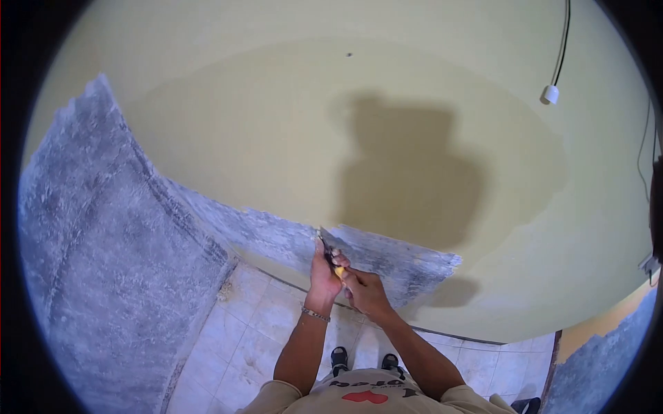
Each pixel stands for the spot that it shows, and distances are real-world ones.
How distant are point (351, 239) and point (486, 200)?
1.062ft

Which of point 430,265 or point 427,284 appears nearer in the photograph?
point 430,265

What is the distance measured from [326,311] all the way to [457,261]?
0.300 metres

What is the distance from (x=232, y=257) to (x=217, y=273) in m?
0.205

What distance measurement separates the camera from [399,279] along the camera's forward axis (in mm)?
605

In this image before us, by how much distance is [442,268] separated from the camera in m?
0.455

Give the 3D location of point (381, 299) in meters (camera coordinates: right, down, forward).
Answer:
(0.071, 0.169, 0.366)

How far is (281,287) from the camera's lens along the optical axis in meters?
1.566

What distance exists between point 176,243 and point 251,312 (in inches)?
33.23

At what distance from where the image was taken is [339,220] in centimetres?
46.2

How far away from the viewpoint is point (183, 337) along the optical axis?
1138 mm

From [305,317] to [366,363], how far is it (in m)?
1.213

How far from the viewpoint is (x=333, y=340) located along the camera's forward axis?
1330mm

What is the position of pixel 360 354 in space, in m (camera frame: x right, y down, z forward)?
(0.122, 1.053, 1.265)

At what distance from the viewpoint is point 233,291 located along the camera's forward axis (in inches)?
63.57

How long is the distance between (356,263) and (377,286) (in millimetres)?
229

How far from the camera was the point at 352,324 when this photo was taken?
1.377 metres

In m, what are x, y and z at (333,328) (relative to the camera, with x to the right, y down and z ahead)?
(-0.071, 0.865, 1.363)

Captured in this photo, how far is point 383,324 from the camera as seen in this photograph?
35.7cm
